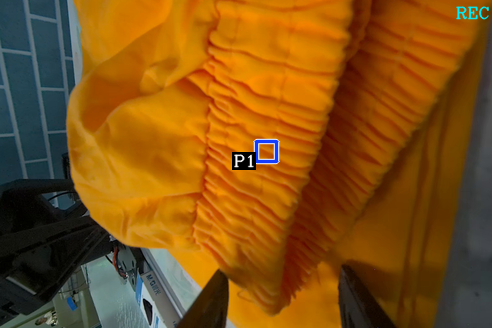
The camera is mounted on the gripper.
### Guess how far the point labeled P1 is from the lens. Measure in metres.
0.067 m

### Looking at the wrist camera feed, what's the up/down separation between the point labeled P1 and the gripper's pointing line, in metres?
Up: 0.057 m

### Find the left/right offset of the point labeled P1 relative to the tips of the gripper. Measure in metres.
Left: 0.003 m

